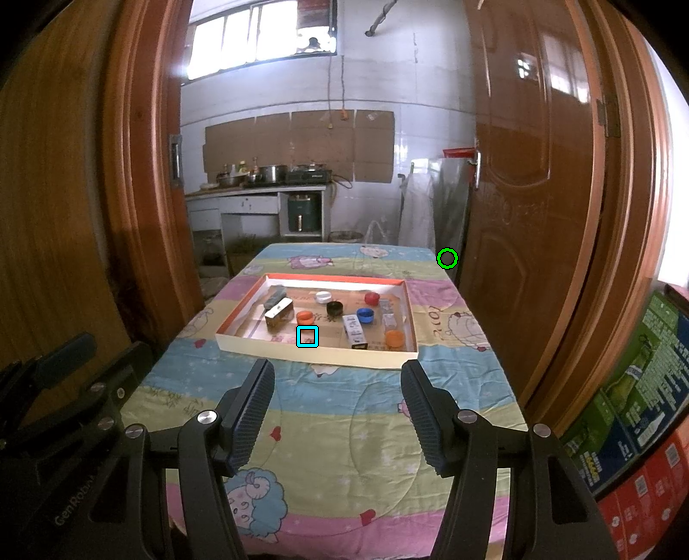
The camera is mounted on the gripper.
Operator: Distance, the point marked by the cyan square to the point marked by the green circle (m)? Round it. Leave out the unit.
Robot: 1.47
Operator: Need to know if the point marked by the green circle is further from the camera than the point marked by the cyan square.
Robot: yes
